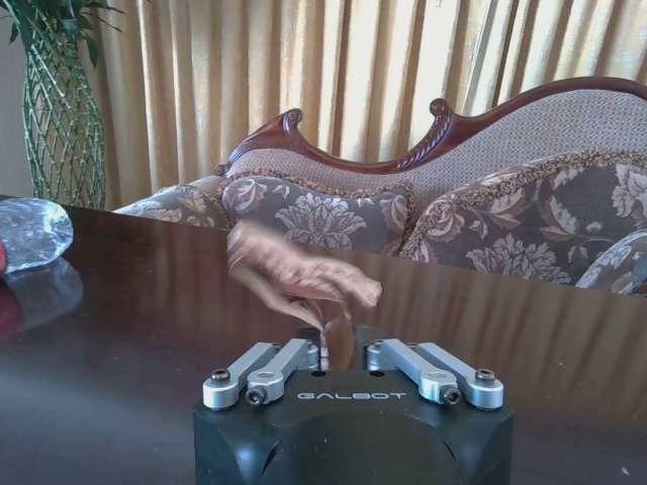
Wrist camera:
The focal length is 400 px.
[request] Depth to the spot at 148,42, please.
a. 2.0 feet
b. 13.3 feet
c. 3.7 feet
d. 7.1 feet
[reply] d. 7.1 feet
[request] Depth to the spot at 269,32, please.
a. 12.0 feet
b. 6.6 feet
c. 21.6 feet
[reply] b. 6.6 feet
[request] Depth to the spot at 37,115, please.
a. 5.4 feet
b. 7.7 feet
[reply] a. 5.4 feet
[request] Depth to the spot at 252,106, please.
a. 7.1 feet
b. 1.7 feet
c. 14.8 feet
d. 3.4 feet
[reply] a. 7.1 feet
[request] Depth to the spot at 342,36, please.
a. 3.9 feet
b. 6.3 feet
[reply] b. 6.3 feet
[request] Depth to the spot at 555,130, please.
a. 20.8 feet
b. 4.3 feet
c. 9.5 feet
[reply] b. 4.3 feet
